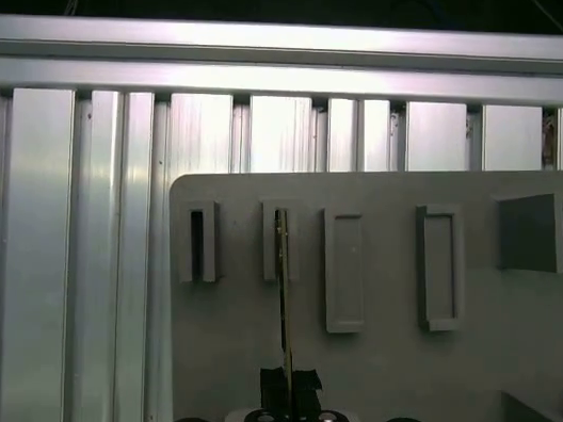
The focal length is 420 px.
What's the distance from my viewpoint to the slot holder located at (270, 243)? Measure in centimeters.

19.3

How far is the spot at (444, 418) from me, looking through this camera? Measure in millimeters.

204

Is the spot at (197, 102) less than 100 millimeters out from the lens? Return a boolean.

False

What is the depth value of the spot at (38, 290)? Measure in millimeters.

204

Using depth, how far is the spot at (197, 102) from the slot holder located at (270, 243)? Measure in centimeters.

8.2

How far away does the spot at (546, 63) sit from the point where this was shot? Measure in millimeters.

226

